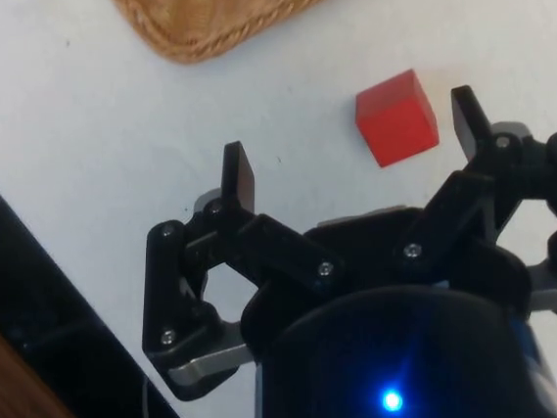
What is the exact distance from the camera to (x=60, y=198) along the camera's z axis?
60.4cm

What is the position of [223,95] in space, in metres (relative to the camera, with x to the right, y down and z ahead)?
(-0.047, -0.098, 0.512)

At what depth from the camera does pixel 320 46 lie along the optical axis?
1.563 feet

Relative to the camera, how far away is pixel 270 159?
1.779 ft

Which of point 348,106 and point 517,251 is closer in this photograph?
point 348,106

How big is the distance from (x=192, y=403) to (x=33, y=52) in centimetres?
47.6

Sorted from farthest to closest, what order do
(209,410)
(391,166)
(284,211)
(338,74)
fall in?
1. (209,410)
2. (284,211)
3. (391,166)
4. (338,74)

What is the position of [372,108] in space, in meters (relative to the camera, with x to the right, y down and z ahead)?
(0.072, -0.078, 0.460)

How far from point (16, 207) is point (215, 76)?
0.887 ft

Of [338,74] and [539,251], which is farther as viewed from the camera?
[539,251]

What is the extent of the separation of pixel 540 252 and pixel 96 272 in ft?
1.501

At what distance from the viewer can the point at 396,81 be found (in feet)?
1.553

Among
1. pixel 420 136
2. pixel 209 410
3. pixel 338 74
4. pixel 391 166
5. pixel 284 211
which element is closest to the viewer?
pixel 420 136

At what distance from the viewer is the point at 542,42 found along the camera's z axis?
45.2cm

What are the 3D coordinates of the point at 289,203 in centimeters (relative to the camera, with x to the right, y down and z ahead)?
(1.0, -0.6, 56.8)

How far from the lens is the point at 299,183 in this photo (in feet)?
1.816

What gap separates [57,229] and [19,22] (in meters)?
0.221

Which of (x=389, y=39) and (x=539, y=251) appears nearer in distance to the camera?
(x=389, y=39)

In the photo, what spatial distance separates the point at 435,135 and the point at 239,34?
16.6cm

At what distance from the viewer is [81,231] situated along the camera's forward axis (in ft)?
2.052

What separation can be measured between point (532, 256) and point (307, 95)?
0.867ft

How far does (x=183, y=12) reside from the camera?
43.7 centimetres

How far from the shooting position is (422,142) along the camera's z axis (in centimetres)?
45.8
